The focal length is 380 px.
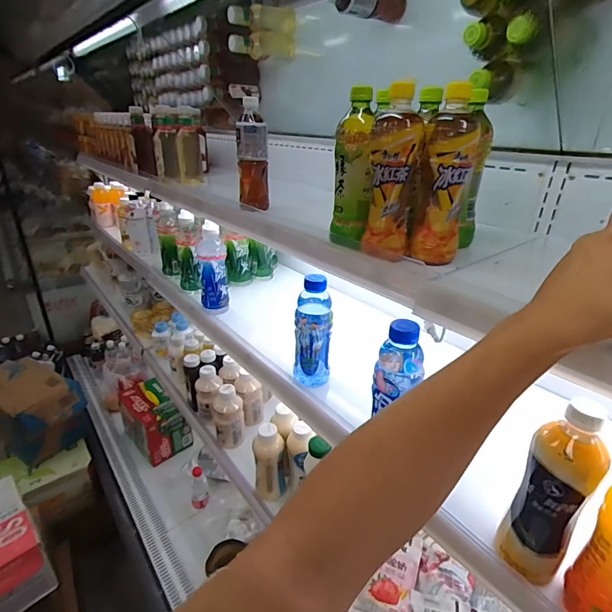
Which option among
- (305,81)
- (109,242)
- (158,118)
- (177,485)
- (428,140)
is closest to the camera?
(428,140)

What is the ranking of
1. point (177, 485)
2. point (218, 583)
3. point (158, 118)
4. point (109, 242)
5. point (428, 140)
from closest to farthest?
1. point (218, 583)
2. point (428, 140)
3. point (158, 118)
4. point (177, 485)
5. point (109, 242)

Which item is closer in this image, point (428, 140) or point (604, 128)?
point (428, 140)

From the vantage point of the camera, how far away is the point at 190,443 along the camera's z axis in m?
1.502

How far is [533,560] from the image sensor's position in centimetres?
40.4

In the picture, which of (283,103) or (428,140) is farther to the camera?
(283,103)

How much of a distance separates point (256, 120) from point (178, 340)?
0.655 meters

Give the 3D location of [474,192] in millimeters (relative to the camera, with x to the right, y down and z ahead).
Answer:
(248, -168, 565)

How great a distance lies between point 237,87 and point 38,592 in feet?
5.220

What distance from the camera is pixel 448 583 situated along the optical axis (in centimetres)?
63.2

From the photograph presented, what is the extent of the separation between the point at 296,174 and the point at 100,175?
1.127 m

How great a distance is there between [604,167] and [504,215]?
0.163 meters

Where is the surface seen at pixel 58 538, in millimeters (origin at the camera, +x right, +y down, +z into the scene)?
(-889, 835, 1375)

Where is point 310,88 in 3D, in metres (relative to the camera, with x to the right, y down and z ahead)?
(0.013, -0.682, 1.199)

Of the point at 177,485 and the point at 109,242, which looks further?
the point at 109,242

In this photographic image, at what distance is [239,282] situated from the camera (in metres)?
1.127

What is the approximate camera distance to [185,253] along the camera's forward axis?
102.3 centimetres

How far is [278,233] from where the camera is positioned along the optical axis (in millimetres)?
673

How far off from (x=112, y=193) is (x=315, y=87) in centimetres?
97.5

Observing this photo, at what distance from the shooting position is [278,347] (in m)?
1.265

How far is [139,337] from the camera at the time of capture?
130.5cm

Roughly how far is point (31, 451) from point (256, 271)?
40.07 inches

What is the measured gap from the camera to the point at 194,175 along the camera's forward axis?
1.140 metres
